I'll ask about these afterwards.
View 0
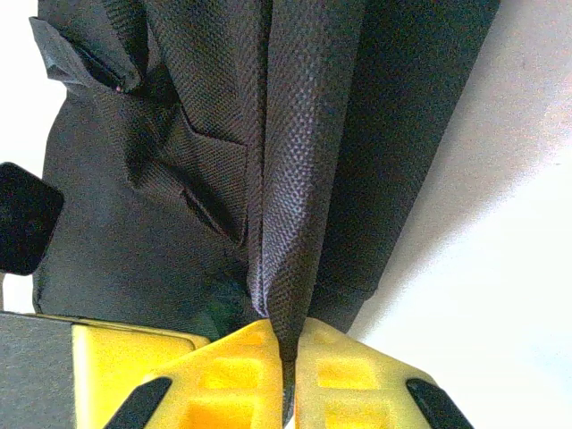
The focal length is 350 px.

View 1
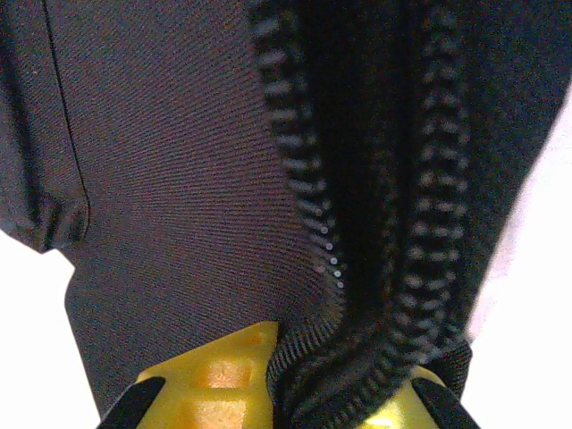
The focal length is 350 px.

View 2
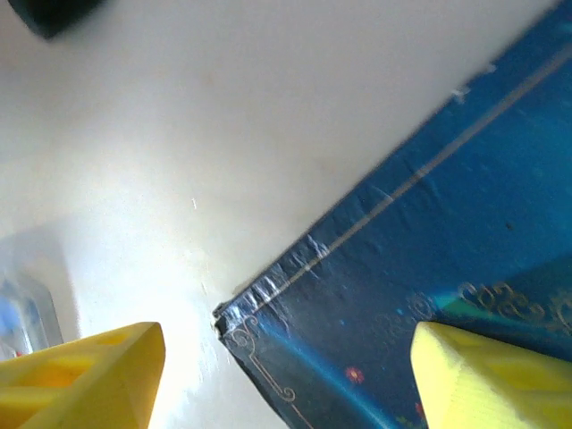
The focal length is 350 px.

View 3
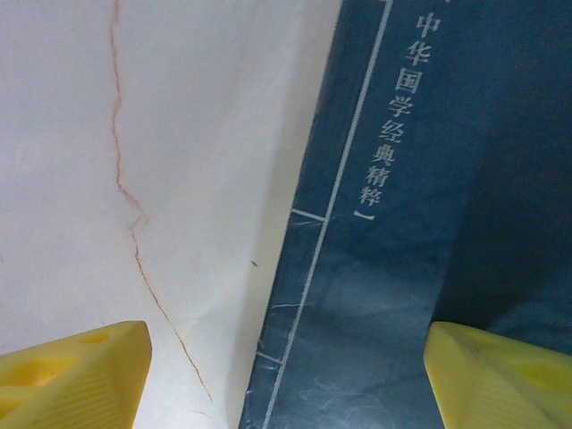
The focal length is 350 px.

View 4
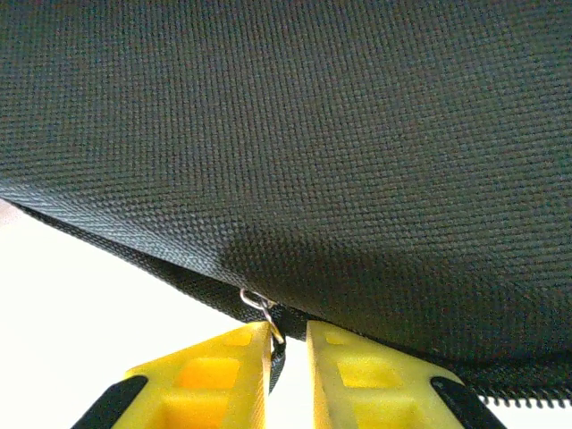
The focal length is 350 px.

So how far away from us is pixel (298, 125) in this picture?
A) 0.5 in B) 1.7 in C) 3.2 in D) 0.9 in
C
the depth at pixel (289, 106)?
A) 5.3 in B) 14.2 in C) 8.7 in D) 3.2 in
D
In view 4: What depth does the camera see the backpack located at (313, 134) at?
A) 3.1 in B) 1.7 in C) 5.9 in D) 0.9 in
A
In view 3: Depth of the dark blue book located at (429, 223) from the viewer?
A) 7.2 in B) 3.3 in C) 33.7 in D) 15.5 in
B
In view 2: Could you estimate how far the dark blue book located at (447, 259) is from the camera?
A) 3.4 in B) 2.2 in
A
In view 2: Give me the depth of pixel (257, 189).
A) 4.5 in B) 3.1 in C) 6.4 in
A
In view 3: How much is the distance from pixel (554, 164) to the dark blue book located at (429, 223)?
1.1 in
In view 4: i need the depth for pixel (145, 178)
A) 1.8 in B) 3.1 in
B
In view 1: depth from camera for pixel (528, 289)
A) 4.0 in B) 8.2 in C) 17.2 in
A
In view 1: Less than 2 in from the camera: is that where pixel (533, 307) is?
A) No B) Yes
A
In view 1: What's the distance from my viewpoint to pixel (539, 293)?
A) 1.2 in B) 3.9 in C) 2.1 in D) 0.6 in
B
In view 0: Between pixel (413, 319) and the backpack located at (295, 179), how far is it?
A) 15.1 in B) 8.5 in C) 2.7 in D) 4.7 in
C
